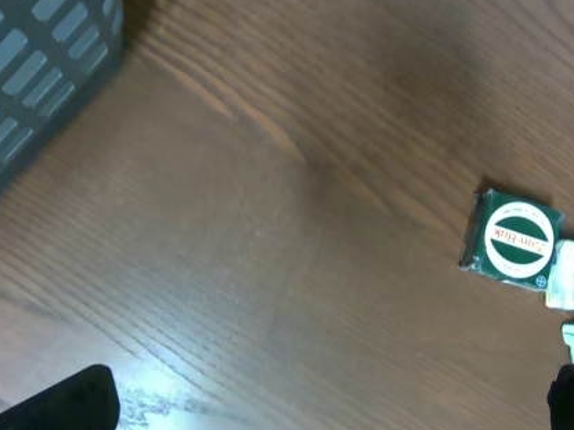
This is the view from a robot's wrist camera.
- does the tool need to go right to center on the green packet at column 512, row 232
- yes
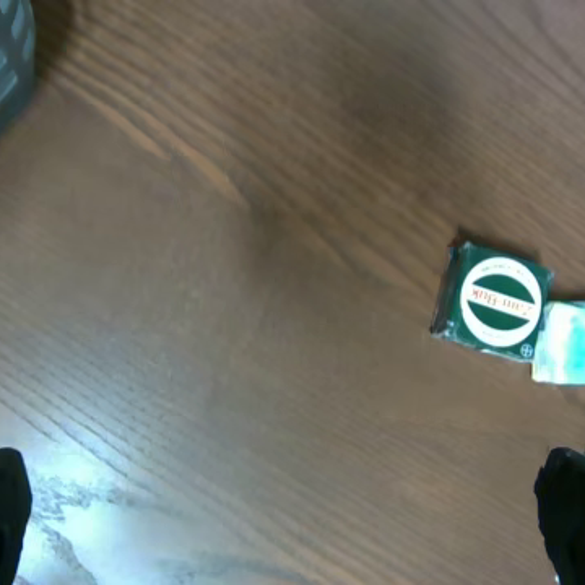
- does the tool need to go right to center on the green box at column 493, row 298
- yes
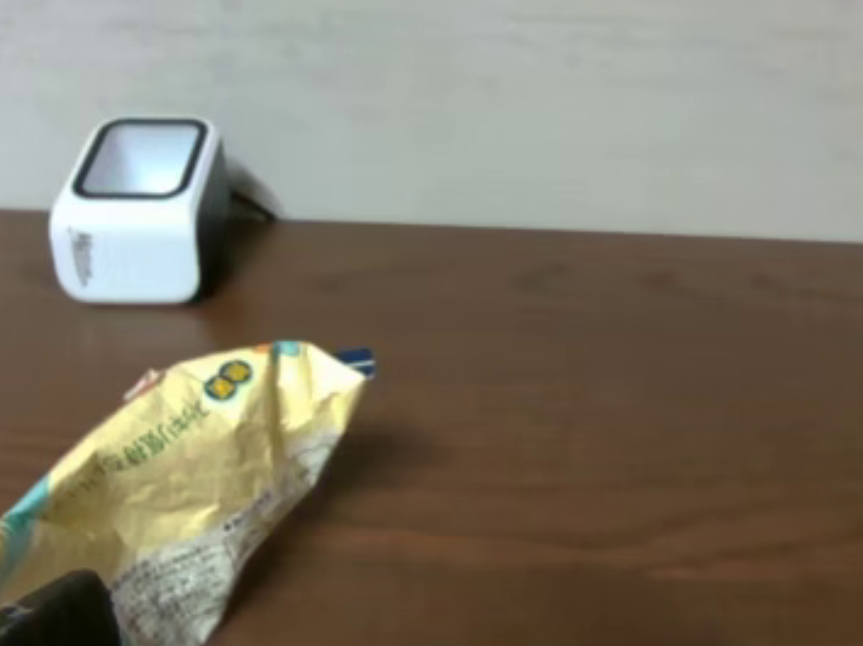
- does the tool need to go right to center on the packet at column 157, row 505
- no
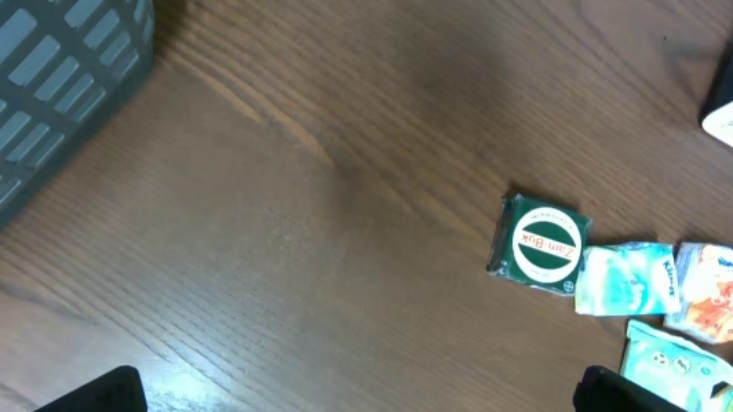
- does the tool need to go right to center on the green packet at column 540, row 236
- yes
